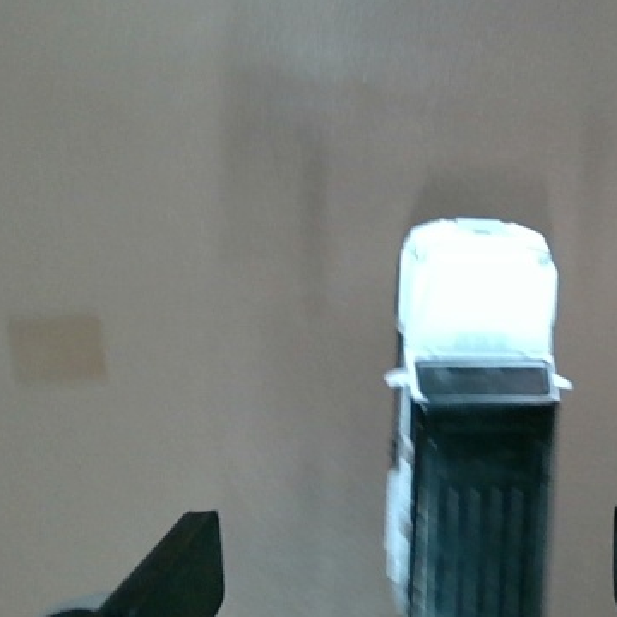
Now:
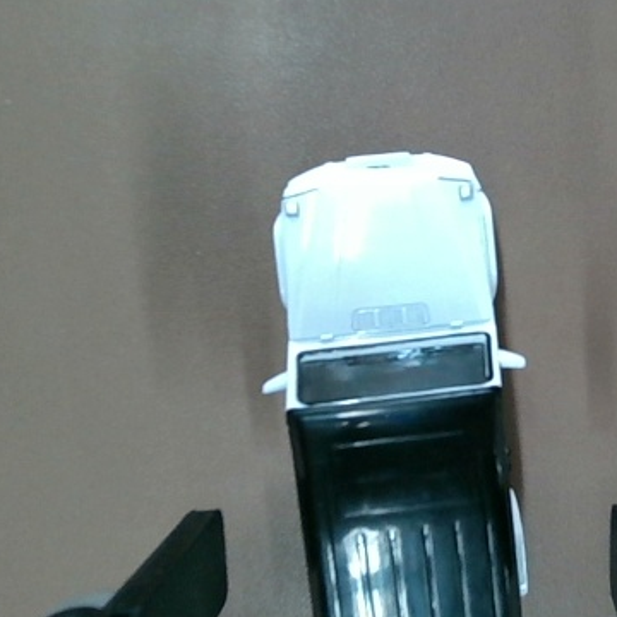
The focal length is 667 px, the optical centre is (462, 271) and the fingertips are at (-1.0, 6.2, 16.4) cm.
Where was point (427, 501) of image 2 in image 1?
[501, 475]
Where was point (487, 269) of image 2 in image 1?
[550, 316]
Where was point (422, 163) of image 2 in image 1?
[511, 232]
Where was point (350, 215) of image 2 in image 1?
[461, 265]
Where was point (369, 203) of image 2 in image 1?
[474, 258]
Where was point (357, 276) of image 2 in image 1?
[460, 310]
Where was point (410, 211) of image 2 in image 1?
[502, 268]
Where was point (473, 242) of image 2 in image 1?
[543, 296]
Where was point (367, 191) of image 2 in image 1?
[474, 249]
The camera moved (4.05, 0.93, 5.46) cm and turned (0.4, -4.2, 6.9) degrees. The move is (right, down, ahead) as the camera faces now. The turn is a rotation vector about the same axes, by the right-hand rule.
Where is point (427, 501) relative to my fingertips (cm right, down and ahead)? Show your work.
Match in image 1: (501, 475)
Lens distortion: small
Corrected for the turn = (501, 475) rotated by (-0.4, 4.2, -6.9) degrees = (575, 473)
Disparity in x = 575 - 427 = 148 px
Pixels from centre = 575 - 462 = 113 px
Depth = (focal length * move right - pixels from centre * move ahead) / disparity = (667 * 4.05 - 113 * 5.46) / 148 = (2701.35 - 616.98) / 148 = 2084.37 / 148 = 14.1 cm
Right of the camera = (x - centre x) * depth / focal length = (427 - 462) * 14.1 / 667 = -0.7 cm
Down from the camera = (y - centre y) * depth / focal length = (501 - 271) * 14.1 / 667 = 4.9 cm
From the fingertips = (right, down, depth) - fingertips = (-0.7, 4.9, 14.1) - (-1.0, 6.2, 16.4) = (0.3, -1.3, -2.3) cm
Between the fingers? maybe
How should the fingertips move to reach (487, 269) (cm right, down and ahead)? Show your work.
Match in image 1: (550, 316)
Lens distortion: small
Corrected for the turn = (550, 316) rotated by (-0.4, 4.2, -6.9) degrees = (605, 307)
Disparity in x = 605 - 487 = 118 px
Pixels from centre = 605 - 462 = 143 px
Depth = (focal length * move right - pixels from centre * move ahead) / disparity = (667 * 4.05 - 143 * 5.46) / 118 = (2701.35 - 780.78) / 118 = 1920.57 / 118 = 16.3 cm
Right of the camera = (x - centre x) * depth / focal length = (487 - 462) * 16.3 / 667 = 0.6 cm
Down from the camera = (y - centre y) * depth / focal length = (269 - 271) * 16.3 / 667 = 0.0 cm
From the fingertips = (right, down, depth) - fingertips = (0.6, 0.0, 16.3) - (-1.0, 6.2, 16.4) = (1.6, -6.2, -0.1) cm
Between the fingers? no
